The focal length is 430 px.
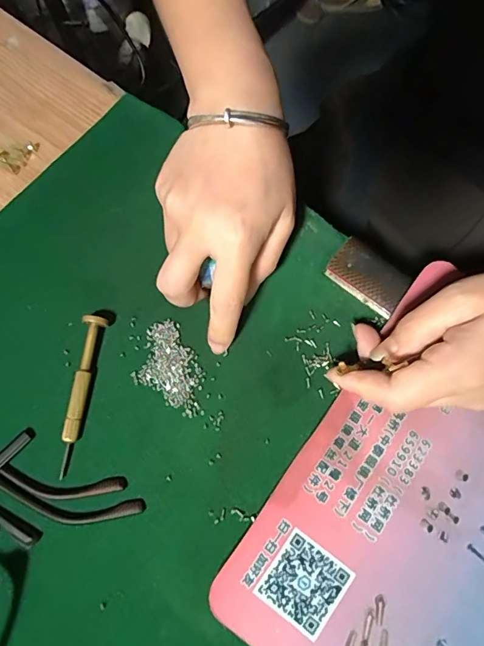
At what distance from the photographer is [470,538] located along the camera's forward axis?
0.758ft

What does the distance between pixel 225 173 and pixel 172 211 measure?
0.035 metres

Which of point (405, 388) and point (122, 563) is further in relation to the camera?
point (122, 563)

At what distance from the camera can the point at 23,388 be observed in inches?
10.42

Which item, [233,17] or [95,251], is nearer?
[233,17]

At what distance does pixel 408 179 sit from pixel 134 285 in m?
0.226

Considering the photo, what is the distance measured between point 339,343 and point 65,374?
0.553ft

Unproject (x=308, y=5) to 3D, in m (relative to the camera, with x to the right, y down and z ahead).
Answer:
(0.209, -0.995, 1.361)

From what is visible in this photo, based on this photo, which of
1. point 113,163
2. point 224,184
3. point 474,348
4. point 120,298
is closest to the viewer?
point 474,348

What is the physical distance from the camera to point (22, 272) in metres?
0.291

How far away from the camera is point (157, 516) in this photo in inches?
9.55

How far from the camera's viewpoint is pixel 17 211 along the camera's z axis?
11.87 inches

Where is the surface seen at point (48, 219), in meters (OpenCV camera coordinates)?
(-0.134, -0.071, 0.300)

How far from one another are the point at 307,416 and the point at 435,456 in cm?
7.3

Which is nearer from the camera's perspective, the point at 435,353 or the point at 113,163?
the point at 435,353

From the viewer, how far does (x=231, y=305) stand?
235 millimetres

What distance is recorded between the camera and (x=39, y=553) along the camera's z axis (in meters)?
0.239

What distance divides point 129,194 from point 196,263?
0.351 ft

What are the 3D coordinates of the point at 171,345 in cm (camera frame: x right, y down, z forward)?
(-4.3, 1.4, 26.8)

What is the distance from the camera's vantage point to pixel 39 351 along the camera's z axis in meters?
0.270

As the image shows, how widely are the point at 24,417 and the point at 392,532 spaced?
220 mm

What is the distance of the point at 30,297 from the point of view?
0.283 metres

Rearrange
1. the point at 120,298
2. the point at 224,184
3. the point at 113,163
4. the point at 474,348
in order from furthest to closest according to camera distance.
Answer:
the point at 113,163 → the point at 120,298 → the point at 224,184 → the point at 474,348
